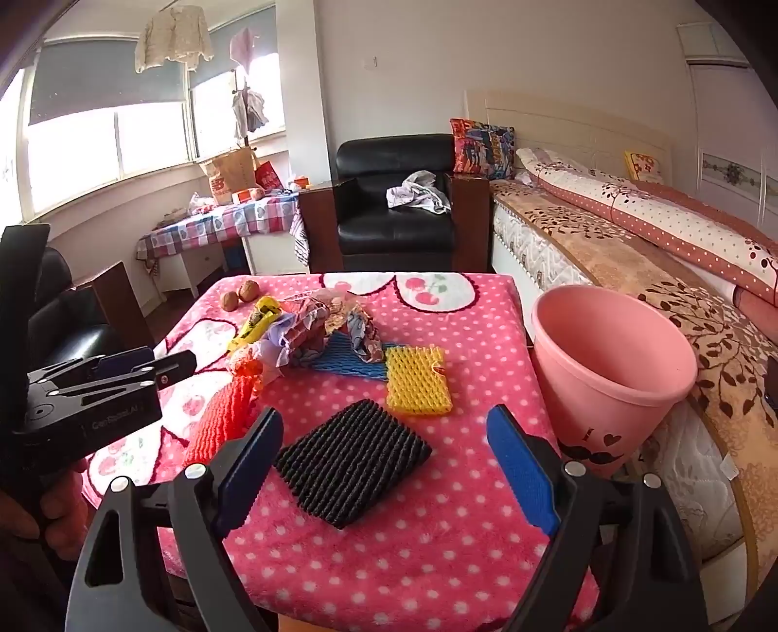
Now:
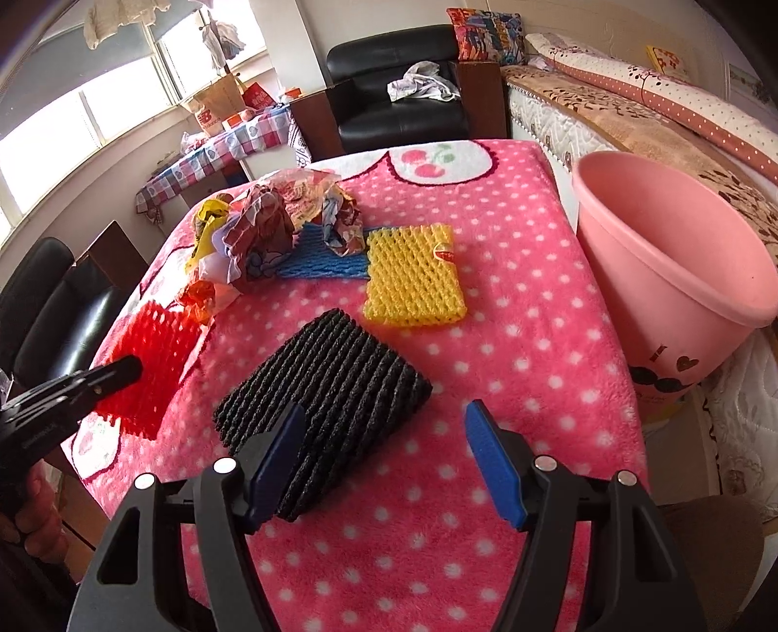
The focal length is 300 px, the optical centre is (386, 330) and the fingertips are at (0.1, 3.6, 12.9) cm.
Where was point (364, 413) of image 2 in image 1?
[392, 462]
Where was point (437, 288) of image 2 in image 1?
[434, 391]
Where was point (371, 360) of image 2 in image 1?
[396, 432]
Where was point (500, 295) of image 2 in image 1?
[474, 398]
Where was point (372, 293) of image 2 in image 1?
[392, 391]
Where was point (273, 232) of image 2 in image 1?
[316, 335]
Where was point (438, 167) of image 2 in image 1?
[433, 296]
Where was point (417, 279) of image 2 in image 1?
[421, 384]
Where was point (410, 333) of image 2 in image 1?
[415, 419]
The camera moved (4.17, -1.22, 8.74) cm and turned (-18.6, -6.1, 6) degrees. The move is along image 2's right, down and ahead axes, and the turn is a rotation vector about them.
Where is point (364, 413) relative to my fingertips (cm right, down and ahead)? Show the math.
Same point in image 1: (392, 462)
Lens distortion: small
With the camera's turn undone = (392, 462) rotated by (18.6, 6.1, -6) degrees = (431, 355)
Shift in x = 431 - 364 = 67 px
Pixels from centre = 431 - 386 = 45 px
Depth = (focal length * move right - pixels from centre * move ahead) / shift = (300 * 4.17 - 45 * 8.74) / 67 = (1251 - 393.3) / 67 = 857.7 / 67 = 12.8 cm
Right of the camera: about -1.0 cm
Down from the camera: about 3.7 cm
From the fingertips = (right, down, depth) - fingertips = (-1.0, 3.7, 12.8) - (0.1, 3.6, 12.9) = (-1.1, 0.1, -0.1) cm
Would the fingertips close on that exact spot? yes
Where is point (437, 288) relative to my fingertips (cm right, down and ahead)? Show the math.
Same point in image 1: (434, 391)
Lens distortion: small
With the camera's turn undone = (434, 391) rotated by (18.6, 6.1, -6) degrees = (468, 286)
Shift in x = 468 - 437 = 31 px
Pixels from centre = 468 - 386 = 82 px
Depth = (focal length * move right - pixels from centre * move ahead) / shift = (300 * 4.17 - 82 * 8.74) / 31 = (1251 - 716.68) / 31 = 534.32 / 31 = 17.2 cm
Right of the camera = (x - centre x) * depth / focal length = (437 - 386) * 17.2 / 300 = 2.9 cm
Down from the camera = (y - centre y) * depth / focal length = (288 - 330) * 17.2 / 300 = -2.4 cm
From the fingertips = (right, down, depth) - fingertips = (2.9, -2.4, 17.2) - (0.1, 3.6, 12.9) = (2.8, -6.0, 4.3) cm
Would the fingertips close on that exact spot? no
